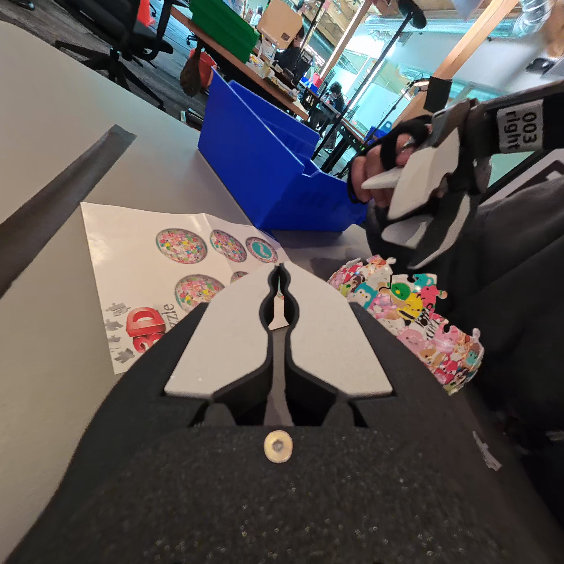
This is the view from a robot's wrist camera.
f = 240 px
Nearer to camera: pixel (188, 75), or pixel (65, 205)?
Pixel (65, 205).
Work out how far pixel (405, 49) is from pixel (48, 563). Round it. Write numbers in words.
Seven hundred twenty-five centimetres.
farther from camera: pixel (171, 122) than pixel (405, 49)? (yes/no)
No.
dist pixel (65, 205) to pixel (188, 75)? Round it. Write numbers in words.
Two hundred forty-four centimetres.
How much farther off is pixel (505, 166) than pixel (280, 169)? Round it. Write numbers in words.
Two hundred seventy centimetres.
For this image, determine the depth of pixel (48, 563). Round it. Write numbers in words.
Four centimetres.
